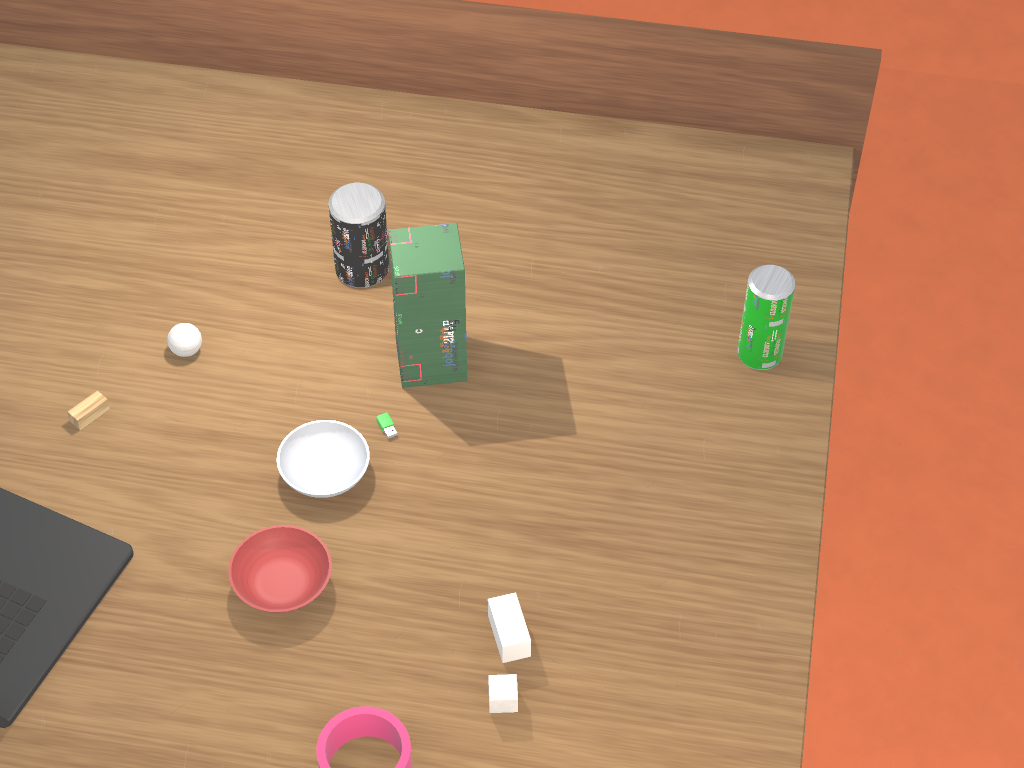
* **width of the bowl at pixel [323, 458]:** 0.10 meters
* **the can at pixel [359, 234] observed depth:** 2.26 meters
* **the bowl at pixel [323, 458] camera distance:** 2.18 meters
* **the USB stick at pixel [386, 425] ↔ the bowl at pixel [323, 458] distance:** 0.08 meters
